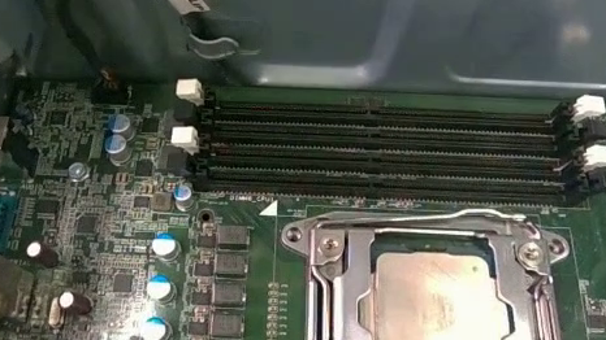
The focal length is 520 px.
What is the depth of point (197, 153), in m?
0.186
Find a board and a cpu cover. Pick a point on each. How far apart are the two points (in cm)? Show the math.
Board: at (232, 275), depth ≈ 17.7 cm
Cpu cover: at (343, 308), depth ≈ 17.0 cm
Difference across the image ≈ 3.9 cm
Depth difference = 17.7 - 17.0 = 0.7 cm
Distance = sqrt(difference across the image^2 + depth difference^2) = sqrt(3.9^2 + 0.7^2) = 4.0 cm
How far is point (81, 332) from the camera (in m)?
0.173
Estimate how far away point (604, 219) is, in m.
0.188
